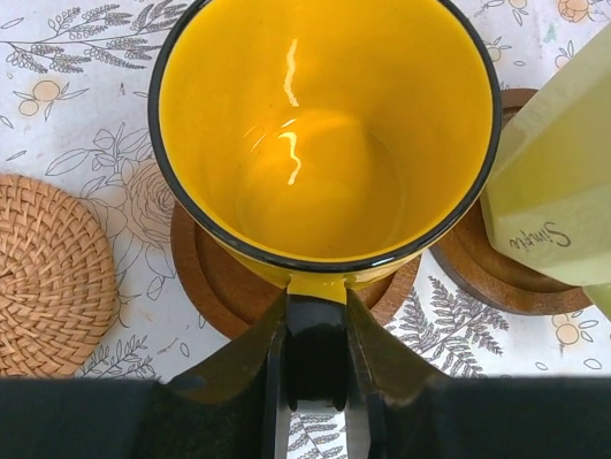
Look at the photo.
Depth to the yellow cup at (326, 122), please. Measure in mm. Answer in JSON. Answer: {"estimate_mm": 171}
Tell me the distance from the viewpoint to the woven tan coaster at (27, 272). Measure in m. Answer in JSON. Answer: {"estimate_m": 0.190}
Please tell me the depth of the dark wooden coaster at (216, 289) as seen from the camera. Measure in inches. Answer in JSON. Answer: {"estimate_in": 7.4}
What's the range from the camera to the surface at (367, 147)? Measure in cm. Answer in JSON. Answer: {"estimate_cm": 17.1}
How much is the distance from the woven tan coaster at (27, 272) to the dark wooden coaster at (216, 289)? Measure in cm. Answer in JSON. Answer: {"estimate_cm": 7.9}
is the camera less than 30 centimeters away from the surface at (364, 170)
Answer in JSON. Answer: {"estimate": true}
